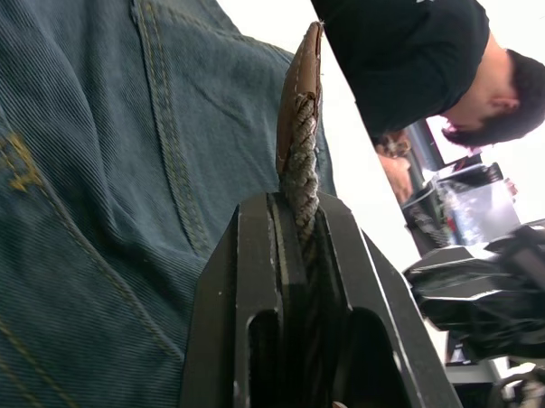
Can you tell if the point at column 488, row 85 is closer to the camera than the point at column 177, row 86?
No
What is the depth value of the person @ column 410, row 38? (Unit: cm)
In camera coordinates, the person @ column 410, row 38 has a depth of 72.1 cm.
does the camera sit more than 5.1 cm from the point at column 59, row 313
Yes
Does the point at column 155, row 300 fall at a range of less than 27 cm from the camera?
Yes
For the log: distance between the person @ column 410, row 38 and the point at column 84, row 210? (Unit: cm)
The vector from the person @ column 410, row 38 to the point at column 84, row 210 has a length of 76.9 cm.
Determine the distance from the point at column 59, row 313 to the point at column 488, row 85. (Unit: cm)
The distance from the point at column 59, row 313 to the point at column 488, row 85 is 95.9 cm.
